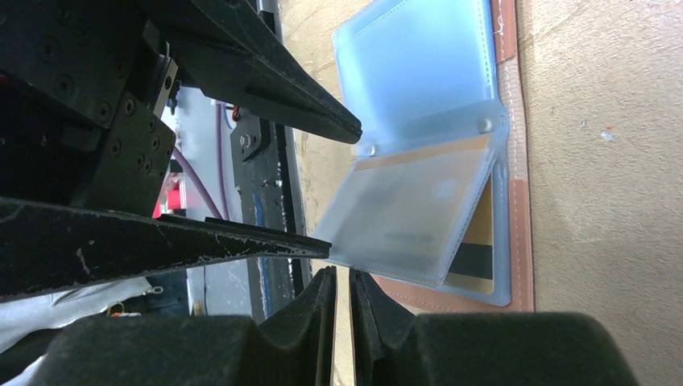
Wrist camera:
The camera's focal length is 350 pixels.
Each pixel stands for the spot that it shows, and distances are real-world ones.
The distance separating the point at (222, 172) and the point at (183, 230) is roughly 15 inches.
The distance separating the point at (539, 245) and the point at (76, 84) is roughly 6 inches.
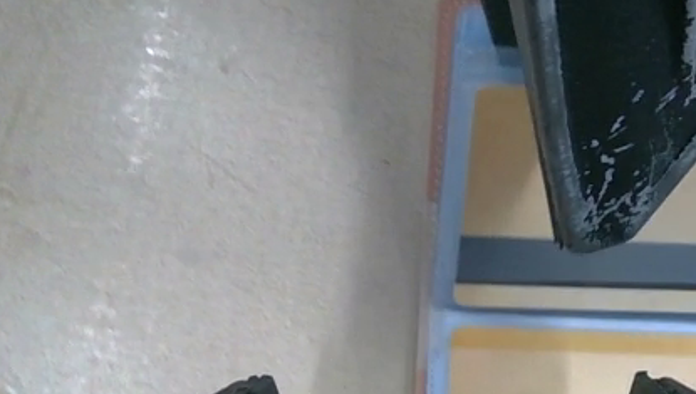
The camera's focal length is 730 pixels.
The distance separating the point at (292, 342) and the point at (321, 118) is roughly 2 inches.
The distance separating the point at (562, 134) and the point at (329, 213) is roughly 4 inches.
